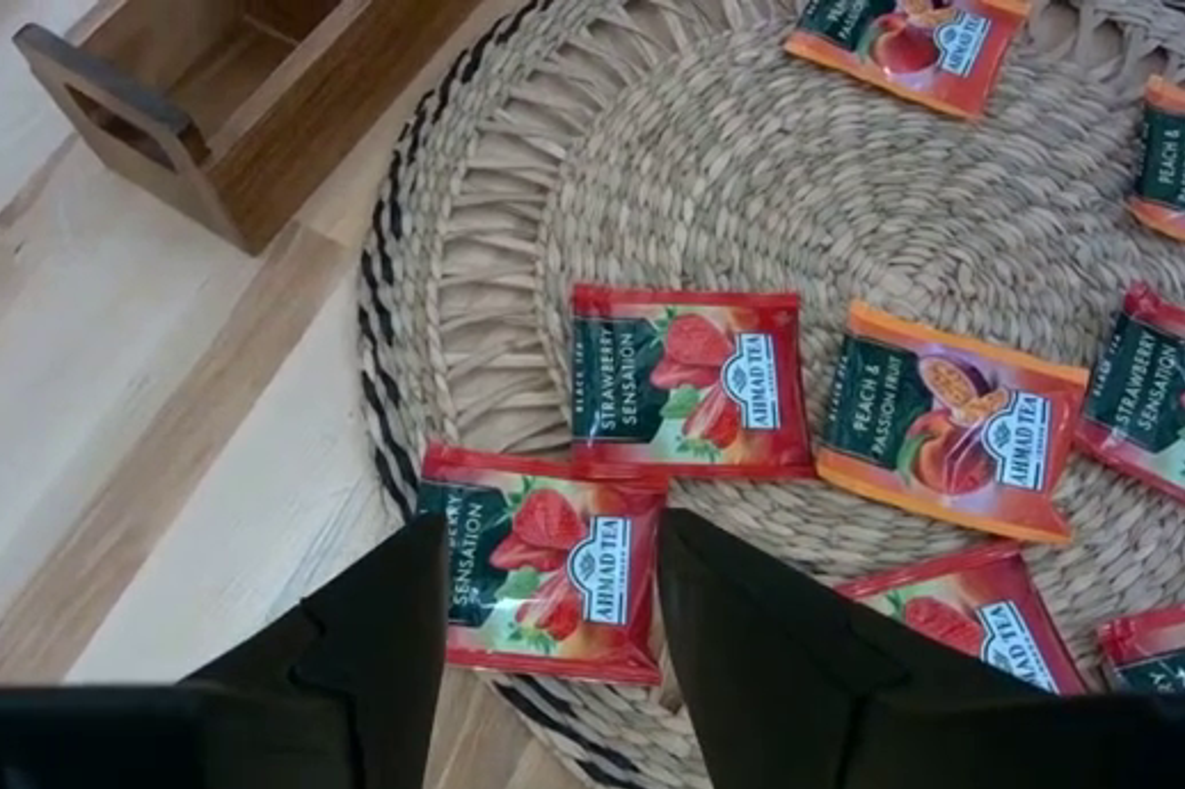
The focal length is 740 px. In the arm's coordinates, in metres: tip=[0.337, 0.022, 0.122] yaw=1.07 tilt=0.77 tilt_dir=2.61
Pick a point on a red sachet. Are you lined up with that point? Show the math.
Red sachet: pixel (543, 600)
Where the gripper would land if lowered straight down: (516, 646)
Gap right in the picture ≈ 0.008 m
Gap up in the picture ≈ 0.013 m
Picture right, in the arm's axes = (cos(yaw), sin(yaw)) = (cos(1.07), sin(1.07)) = (0.480, 0.877)
Picture up, in the arm's axes = (-sin(yaw), cos(yaw)) = (-0.877, 0.480)
Move = gap right × picture right + gap up × picture up = 0.008 × (0.480, 0.877) + 0.013 × (-0.877, 0.480) = (-0.008, 0.013) m
New position = tip + move = (0.337, 0.022) + (-0.008, 0.013) = (0.329, 0.035) m
Distance to move = √((-0.008)² + 0.013²) = 0.015 m
Lined up (within 0.02 m)? 0.015 < 0.02, so yes
